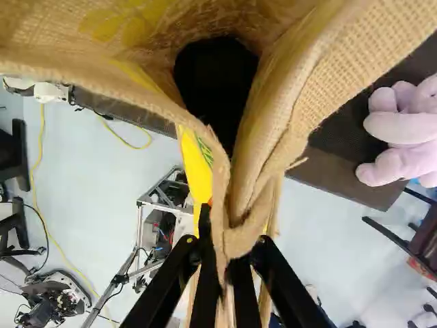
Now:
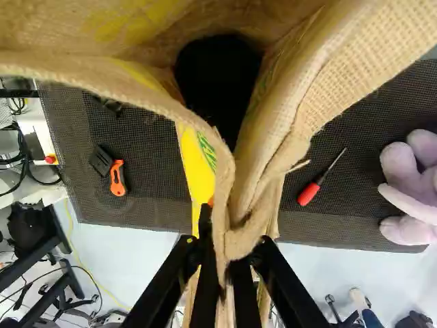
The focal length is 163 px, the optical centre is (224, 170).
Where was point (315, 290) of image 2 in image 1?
hidden
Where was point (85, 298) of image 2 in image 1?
[29, 248]
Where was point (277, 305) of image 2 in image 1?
on the gripper
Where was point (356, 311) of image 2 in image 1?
hidden
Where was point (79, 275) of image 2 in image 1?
[31, 219]
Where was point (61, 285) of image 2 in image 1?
[5, 226]
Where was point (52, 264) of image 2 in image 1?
[3, 200]
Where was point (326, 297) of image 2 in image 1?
hidden
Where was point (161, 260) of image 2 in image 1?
[128, 219]
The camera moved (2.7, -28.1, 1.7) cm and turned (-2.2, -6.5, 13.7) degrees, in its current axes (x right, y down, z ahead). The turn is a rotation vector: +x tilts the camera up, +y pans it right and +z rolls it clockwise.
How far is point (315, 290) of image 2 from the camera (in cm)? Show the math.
Match in image 1: hidden, so can't triangulate
Depth ≈ 150.1 cm
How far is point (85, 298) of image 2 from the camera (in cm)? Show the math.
Match in image 1: (29, 248)
Lens distortion: too large to triangulate
Depth ≈ 170.2 cm
